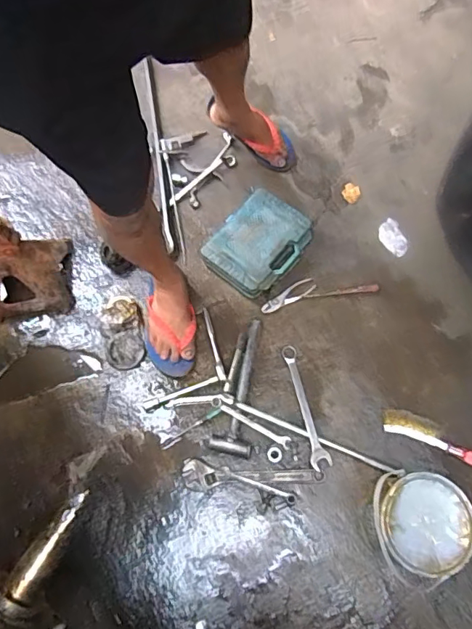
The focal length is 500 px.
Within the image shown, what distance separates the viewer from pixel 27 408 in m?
1.108

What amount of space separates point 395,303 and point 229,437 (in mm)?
486

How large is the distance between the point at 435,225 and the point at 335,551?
770mm

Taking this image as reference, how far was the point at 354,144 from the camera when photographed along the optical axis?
1.298m

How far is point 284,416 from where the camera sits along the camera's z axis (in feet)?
3.525

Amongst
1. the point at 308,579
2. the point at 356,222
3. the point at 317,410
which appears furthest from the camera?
the point at 356,222

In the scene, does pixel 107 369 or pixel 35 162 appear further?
pixel 35 162

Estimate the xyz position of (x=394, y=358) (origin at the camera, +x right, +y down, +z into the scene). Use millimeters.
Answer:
(359, 97, 1118)

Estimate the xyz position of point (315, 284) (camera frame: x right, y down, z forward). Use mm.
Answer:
(191, -74, 1186)

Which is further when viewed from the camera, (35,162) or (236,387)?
(35,162)

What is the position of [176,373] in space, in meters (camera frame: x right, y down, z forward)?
(-0.129, 0.129, 1.122)

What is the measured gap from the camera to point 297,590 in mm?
985

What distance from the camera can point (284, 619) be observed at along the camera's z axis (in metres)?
0.967

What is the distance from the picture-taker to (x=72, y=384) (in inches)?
43.88

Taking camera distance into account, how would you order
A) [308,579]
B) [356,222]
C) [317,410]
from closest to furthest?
[308,579], [317,410], [356,222]

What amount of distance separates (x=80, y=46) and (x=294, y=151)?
865 mm

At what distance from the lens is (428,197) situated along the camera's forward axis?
1230 mm

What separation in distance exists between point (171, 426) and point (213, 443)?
0.318 feet

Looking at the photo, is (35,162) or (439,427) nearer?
(439,427)

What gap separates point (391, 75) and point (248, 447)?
1059mm

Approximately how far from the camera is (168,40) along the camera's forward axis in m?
0.593

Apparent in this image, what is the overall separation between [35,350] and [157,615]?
59.8cm

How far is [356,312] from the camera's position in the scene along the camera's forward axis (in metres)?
1.157
